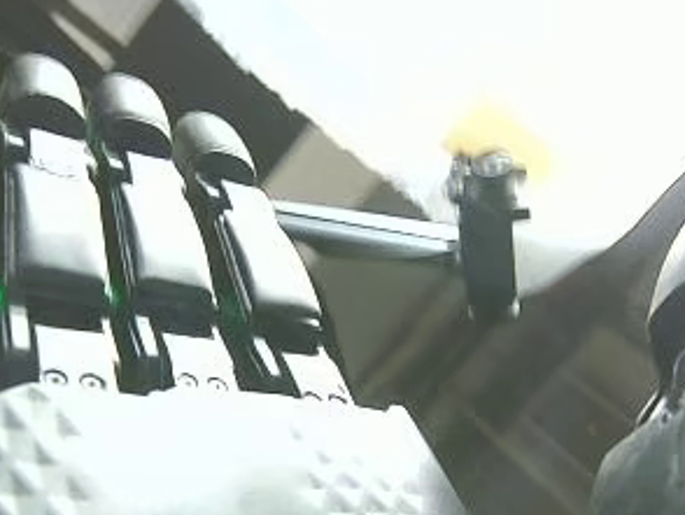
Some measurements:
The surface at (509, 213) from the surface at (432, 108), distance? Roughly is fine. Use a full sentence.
distance from the surface at (509, 213) to the surface at (432, 108) is roughly 20 centimeters

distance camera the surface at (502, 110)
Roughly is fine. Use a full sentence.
In this image, the depth of the surface at (502, 110) is roughly 42 centimeters.

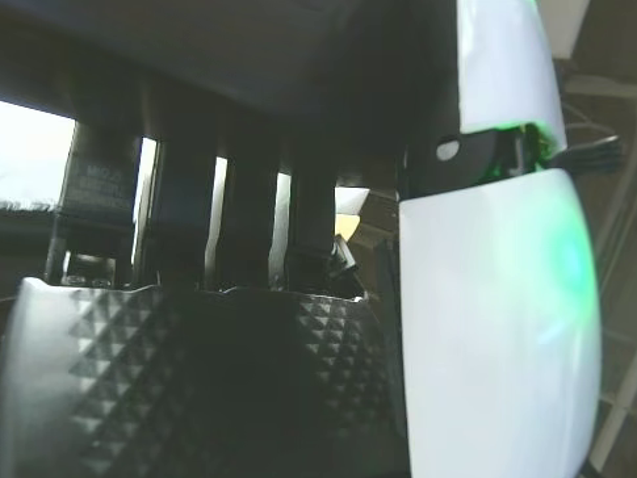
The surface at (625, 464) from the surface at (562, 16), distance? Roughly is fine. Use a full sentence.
distance from the surface at (625, 464) to the surface at (562, 16) is roughly 198 centimeters

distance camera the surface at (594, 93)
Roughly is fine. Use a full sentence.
In this image, the depth of the surface at (594, 93) is roughly 175 centimeters.

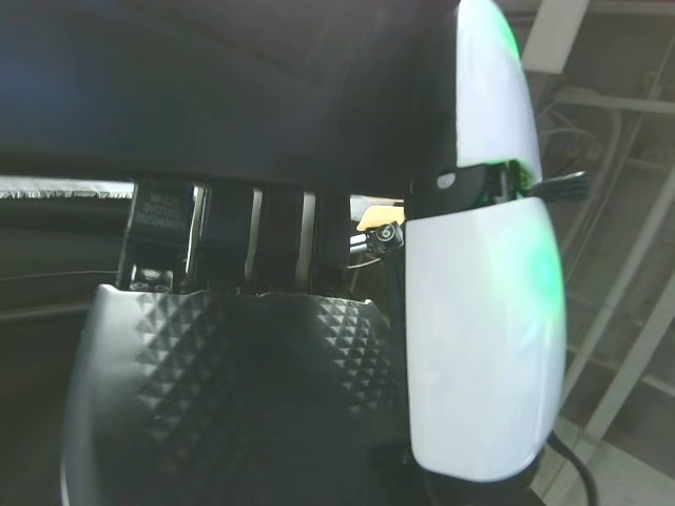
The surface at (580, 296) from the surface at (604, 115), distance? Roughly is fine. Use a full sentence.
distance from the surface at (580, 296) to the surface at (604, 115) is roughly 96 centimeters

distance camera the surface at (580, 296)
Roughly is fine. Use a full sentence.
In this image, the depth of the surface at (580, 296) is roughly 198 centimeters.

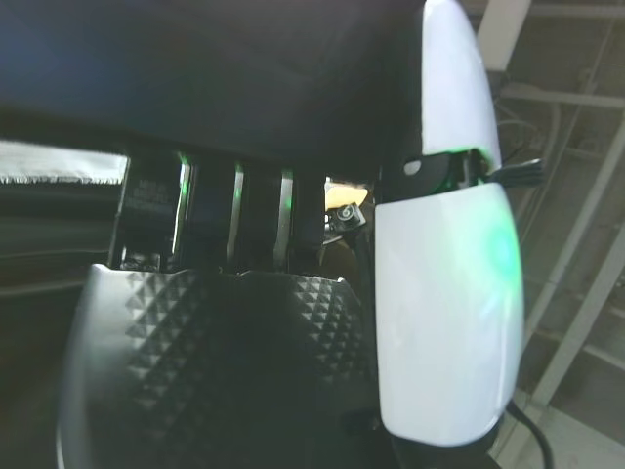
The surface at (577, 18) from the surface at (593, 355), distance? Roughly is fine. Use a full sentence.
distance from the surface at (577, 18) to the surface at (593, 355) is roughly 198 centimeters

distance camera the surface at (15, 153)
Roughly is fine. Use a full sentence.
In this image, the depth of the surface at (15, 153) is roughly 30 centimeters.

